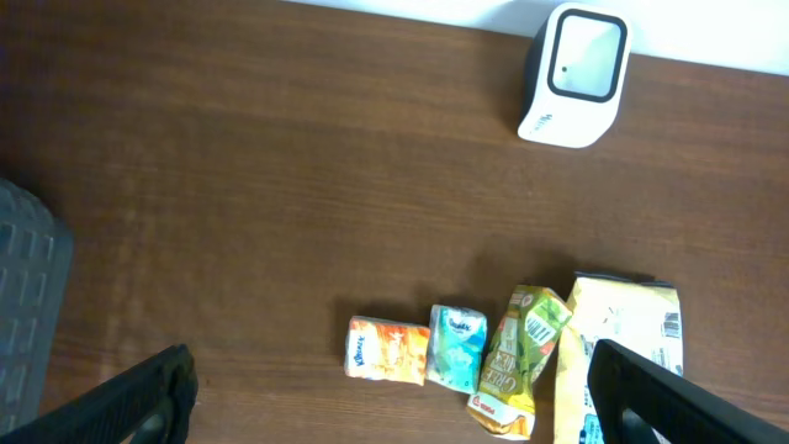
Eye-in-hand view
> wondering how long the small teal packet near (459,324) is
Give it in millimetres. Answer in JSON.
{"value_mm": 72}
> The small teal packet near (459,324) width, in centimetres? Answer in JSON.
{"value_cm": 4.9}
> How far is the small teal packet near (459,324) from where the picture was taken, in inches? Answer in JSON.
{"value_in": 14.8}
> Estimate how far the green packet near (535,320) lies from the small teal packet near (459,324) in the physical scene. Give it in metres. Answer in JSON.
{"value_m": 0.069}
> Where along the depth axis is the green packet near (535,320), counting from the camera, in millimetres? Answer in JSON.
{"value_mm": 358}
